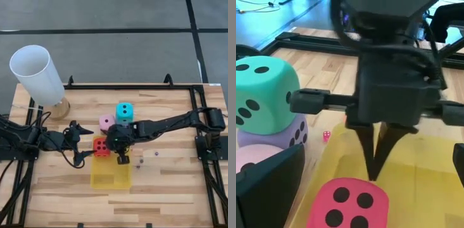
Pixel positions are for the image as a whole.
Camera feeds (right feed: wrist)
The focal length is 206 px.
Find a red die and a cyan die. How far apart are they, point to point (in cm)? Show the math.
Red die: pixel (349, 202), depth ≈ 21.6 cm
Cyan die: pixel (257, 88), depth ≈ 23.4 cm
Offset in the image plane ≈ 16.3 cm
Depth offset = 23.4 - 21.6 = 1.8 cm
Total distance = √(offset in the image plane² + depth offset²) = √(16.3² + 1.8²) = 16.4 cm
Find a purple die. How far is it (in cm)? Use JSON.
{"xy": [286, 136], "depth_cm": 29.2}
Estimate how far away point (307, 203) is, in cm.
23.9
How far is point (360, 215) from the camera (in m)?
0.206
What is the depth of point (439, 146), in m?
0.381
